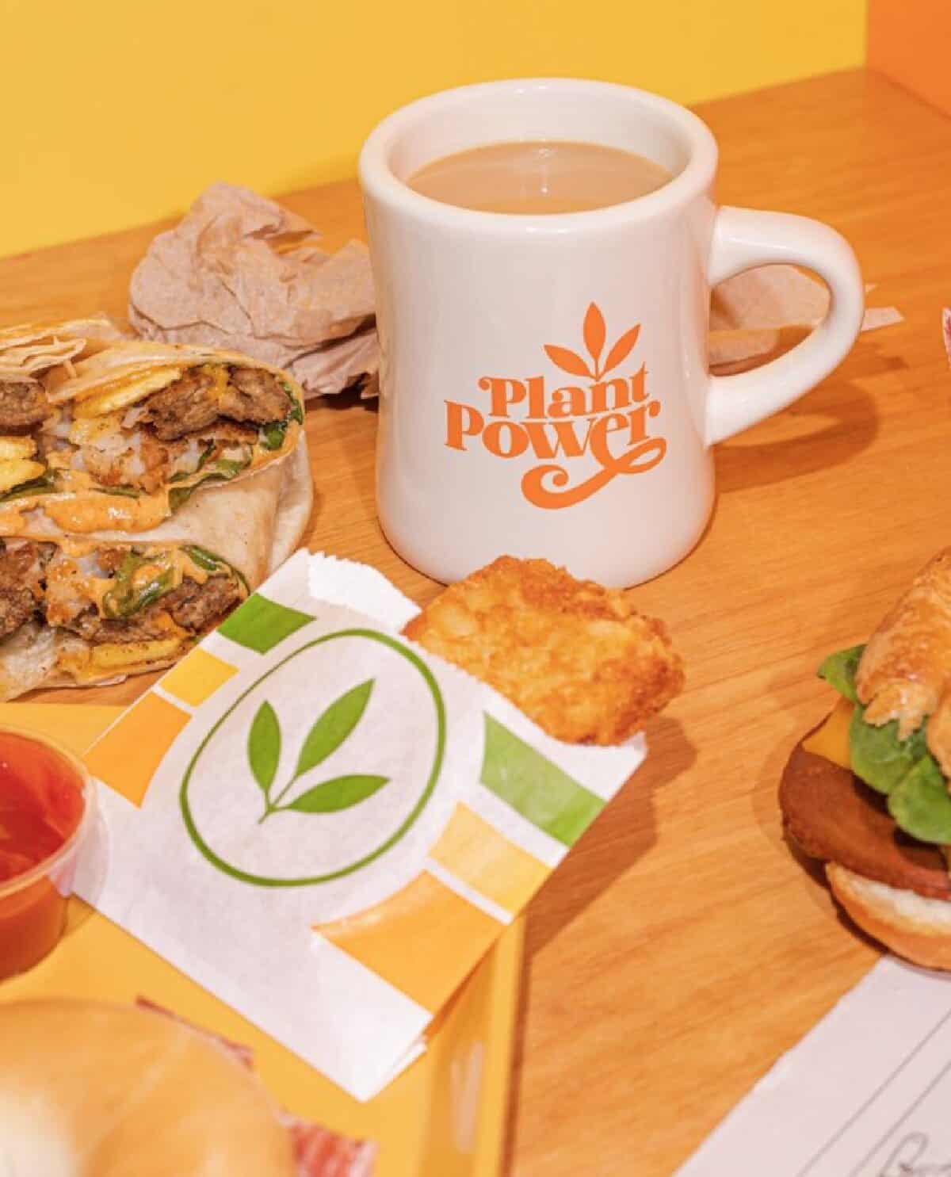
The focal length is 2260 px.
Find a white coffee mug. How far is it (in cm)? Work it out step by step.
Location: (569, 340)
Opposite edges: (530, 556), (611, 86)
Size in pixels = sqrt((611 - 530)**2 + (556 - 86)**2) = 477 px
Real size ~ 10.9 cm
Distance from the camera = focal length * real size / size in pixels = 2260 * 10.9 / 477 = 51.6 cm
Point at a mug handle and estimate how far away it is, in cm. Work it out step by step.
Location: (815, 349)
Opposite edges: (758, 420), (800, 218)
Size in pixels = sqrt((800 - 758)**2 + (420 - 218)**2) = 206 px
Real size ~ 4.8 cm
Distance from the camera = focal length * real size / size in pixels = 2260 * 4.8 / 206 = 52.7 cm
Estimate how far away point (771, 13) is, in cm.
76.5
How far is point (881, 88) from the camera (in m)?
0.776
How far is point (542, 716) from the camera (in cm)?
44.4
